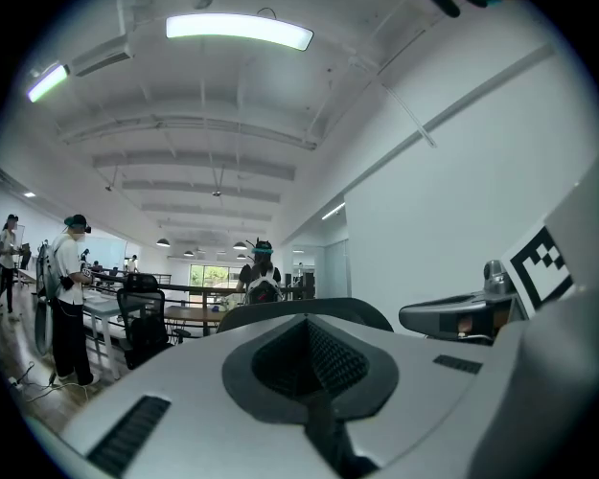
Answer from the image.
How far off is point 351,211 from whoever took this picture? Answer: 145 centimetres
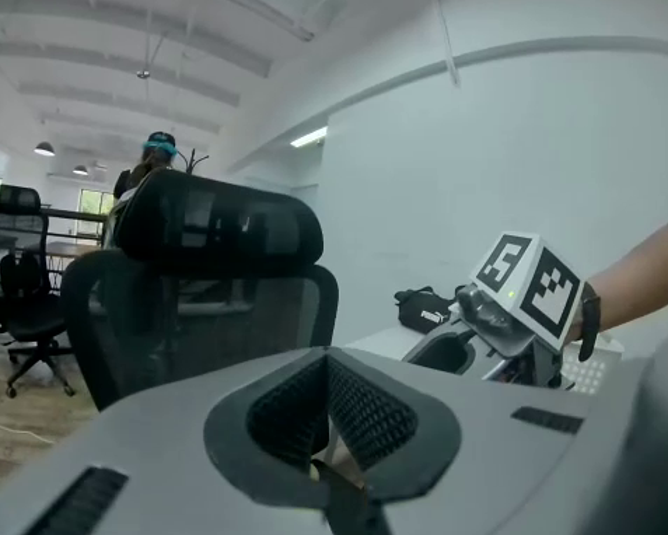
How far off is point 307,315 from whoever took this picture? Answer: 48 centimetres
